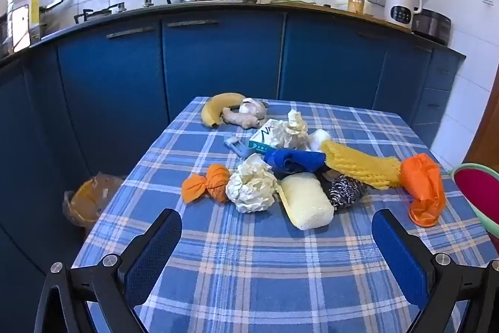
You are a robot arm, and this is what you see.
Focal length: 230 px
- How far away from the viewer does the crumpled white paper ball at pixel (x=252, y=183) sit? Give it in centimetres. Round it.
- ~25 cm.
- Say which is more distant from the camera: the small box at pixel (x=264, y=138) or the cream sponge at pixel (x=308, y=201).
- The small box.
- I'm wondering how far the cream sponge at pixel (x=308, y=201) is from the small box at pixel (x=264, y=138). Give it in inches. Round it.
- ~6 in.
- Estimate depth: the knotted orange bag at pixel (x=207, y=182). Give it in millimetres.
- ~271 mm.
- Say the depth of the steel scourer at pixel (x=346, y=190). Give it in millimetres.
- ~263 mm.
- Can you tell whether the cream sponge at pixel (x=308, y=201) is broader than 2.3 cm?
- Yes.
